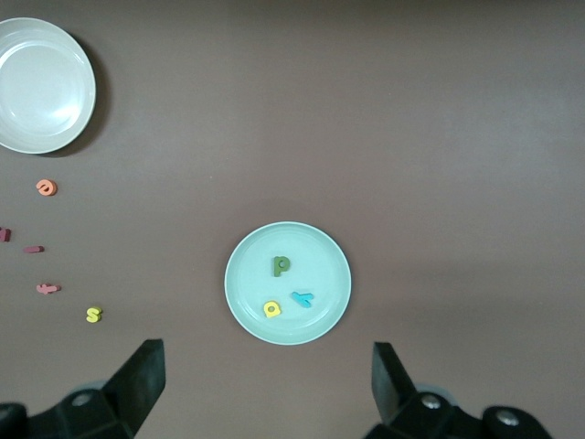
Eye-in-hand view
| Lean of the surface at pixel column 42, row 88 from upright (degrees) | 89 degrees |
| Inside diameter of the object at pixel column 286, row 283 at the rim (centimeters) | 19 cm |
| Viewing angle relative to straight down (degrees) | 5 degrees |
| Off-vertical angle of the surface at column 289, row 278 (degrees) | 89 degrees |
